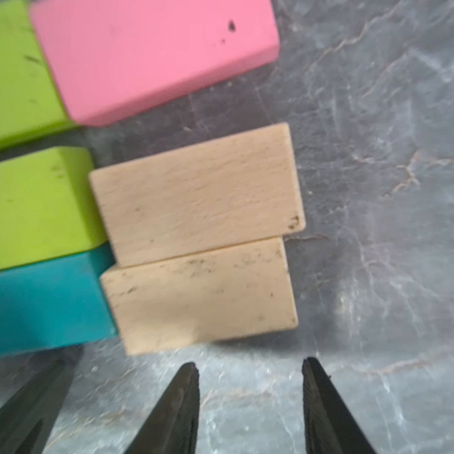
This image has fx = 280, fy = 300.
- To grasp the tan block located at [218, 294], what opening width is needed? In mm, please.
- A grasp on the tan block located at [218, 294] requires a jaw opening of about 29 mm.
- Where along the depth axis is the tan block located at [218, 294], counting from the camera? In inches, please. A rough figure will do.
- The estimated depth of the tan block located at [218, 294] from the camera is 4 in.
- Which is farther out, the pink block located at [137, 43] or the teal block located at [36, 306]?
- Seen from the camera, of the pink block located at [137, 43] and the teal block located at [36, 306] the further one is the teal block.
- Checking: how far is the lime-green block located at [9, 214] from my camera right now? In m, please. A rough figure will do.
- In camera coordinates, the lime-green block located at [9, 214] has a depth of 0.09 m.
